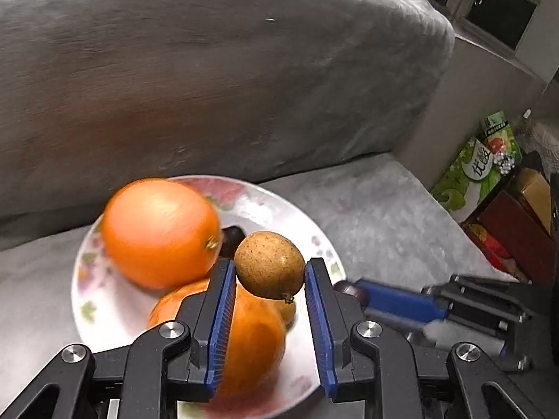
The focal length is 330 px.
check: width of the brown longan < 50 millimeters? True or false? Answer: True
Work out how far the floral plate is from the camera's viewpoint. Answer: 180 millimeters
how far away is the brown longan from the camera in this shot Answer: 112 millimeters
